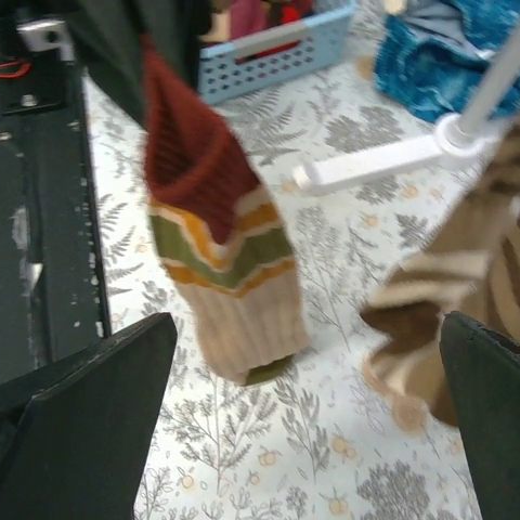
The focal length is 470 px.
lateral offset of the blue basket at (237, 73) from the gripper fingers? Round it. Answer: left: 8 centimetres
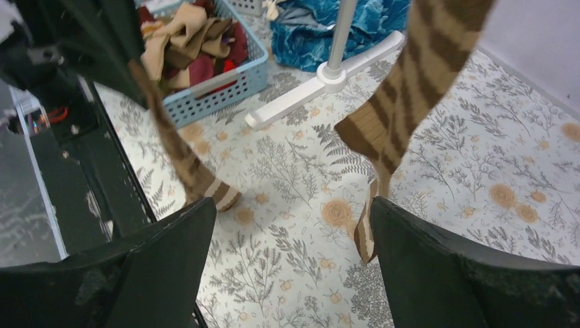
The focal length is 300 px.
lateral offset of the blue basket at (188, 107) from the gripper fingers? Round it. Answer: left: 17 centimetres
